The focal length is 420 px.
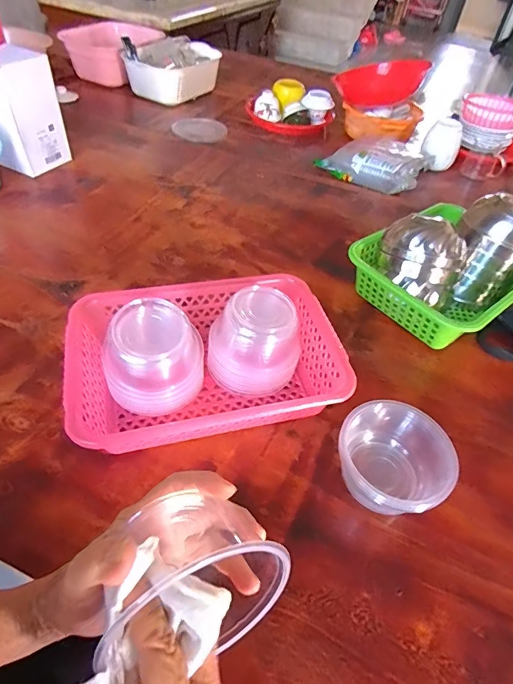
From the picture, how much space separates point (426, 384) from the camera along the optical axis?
0.569 meters

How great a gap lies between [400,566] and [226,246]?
0.558m

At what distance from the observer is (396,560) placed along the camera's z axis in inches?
16.10

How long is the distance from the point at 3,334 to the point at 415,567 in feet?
1.898

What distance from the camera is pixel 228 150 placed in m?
1.040

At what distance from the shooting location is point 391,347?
0.609m

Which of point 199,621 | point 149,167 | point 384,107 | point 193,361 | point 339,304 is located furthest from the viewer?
point 384,107

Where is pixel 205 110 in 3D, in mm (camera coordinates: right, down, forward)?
(-155, -705, 1261)

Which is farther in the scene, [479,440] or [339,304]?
[339,304]

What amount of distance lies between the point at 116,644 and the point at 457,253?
0.582 meters

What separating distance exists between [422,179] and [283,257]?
491 millimetres

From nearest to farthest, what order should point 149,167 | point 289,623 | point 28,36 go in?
point 289,623 < point 149,167 < point 28,36

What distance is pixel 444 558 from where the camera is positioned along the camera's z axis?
0.411 meters

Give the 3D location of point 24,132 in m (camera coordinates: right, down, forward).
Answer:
(-0.467, -0.422, 0.835)

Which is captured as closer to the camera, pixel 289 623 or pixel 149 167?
pixel 289 623

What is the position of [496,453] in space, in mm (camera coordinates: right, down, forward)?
(290, 135, 503)

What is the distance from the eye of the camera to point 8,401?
0.499 m

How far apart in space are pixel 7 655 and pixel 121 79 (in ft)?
4.934

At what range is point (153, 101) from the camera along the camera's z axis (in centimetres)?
126.5

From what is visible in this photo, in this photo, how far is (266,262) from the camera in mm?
726

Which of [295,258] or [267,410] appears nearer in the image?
[267,410]

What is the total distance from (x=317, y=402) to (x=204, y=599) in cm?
25.4

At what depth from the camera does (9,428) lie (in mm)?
476
